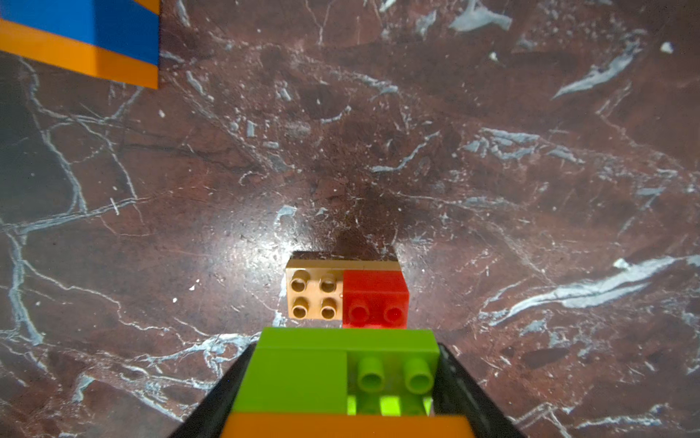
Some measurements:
how far left-right is the red brick at pixel (374, 299) relative to the hand
right: 1.4 cm
Find: distance between gripper tips and the tan brick at pixel (312, 296).
4.8 cm
How far apart are the jaw tips and the lime green brick at pixel (341, 371)?
1.9 cm
Forward distance along the gripper's axis, fingertips to the red brick at pixel (374, 299)?
2.5 cm
